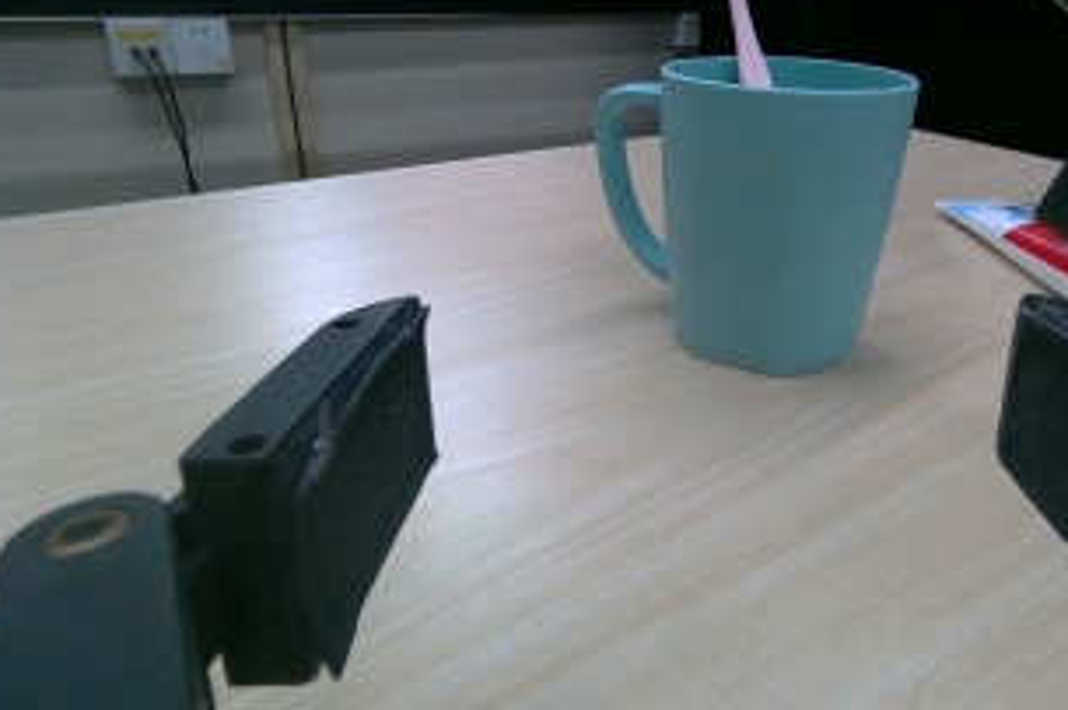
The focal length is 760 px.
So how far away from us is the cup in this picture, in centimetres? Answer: about 23.1 cm
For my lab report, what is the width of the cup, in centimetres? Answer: about 11.2 cm
